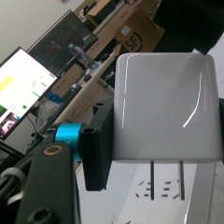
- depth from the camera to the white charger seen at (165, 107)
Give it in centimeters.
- About 7.2 centimeters from the camera.
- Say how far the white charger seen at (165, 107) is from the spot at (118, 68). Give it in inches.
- Straight line: 1.0 inches.
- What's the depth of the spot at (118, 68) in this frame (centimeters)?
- Maybe 8.1 centimeters.
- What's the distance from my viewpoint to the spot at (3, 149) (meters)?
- Estimated at 2.742 meters.
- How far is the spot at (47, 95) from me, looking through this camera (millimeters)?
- Its depth is about 1846 millimeters.
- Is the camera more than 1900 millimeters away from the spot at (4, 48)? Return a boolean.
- true
